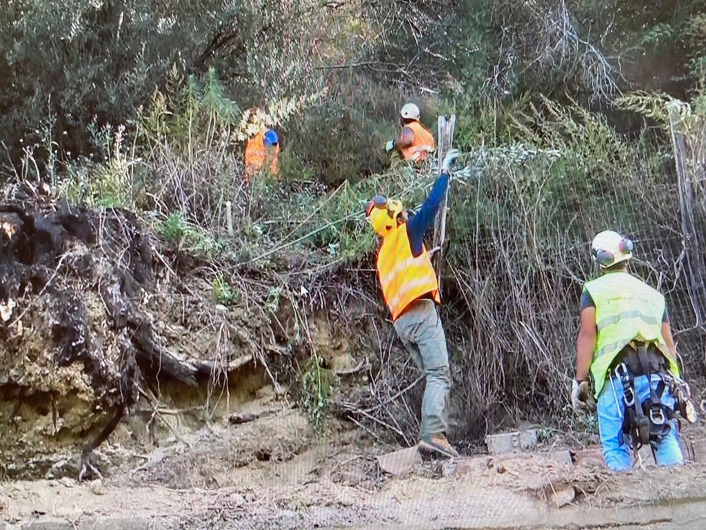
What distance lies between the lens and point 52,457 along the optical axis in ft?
13.2

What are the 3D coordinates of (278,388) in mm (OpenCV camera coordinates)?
(-464, 770, 4906)

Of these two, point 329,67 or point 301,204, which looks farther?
point 329,67

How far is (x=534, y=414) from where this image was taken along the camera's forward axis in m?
4.96

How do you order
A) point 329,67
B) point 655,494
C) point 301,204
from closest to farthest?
point 655,494 < point 301,204 < point 329,67

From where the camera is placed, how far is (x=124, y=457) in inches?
165

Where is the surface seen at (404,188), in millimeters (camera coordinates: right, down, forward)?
(363, -544, 5543)

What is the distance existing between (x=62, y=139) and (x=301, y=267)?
7.29 feet

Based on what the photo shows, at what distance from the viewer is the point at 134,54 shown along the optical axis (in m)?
6.37

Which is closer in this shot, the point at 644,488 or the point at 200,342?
the point at 644,488

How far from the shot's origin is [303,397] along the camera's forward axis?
4914mm

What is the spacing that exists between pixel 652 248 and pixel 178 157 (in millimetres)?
3271

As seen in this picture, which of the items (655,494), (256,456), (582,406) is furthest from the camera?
(256,456)

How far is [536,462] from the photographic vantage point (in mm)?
3650

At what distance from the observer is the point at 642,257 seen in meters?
4.91

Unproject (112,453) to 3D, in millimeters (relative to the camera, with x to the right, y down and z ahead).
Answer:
(-1281, 1003, 4168)

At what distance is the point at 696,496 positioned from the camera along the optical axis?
8.63ft

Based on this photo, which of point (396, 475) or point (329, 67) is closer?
point (396, 475)

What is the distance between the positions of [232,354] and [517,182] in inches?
86.3

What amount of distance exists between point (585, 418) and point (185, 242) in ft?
8.83

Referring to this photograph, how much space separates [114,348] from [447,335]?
7.06 ft

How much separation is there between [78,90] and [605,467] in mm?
4809

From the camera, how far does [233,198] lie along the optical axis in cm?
549
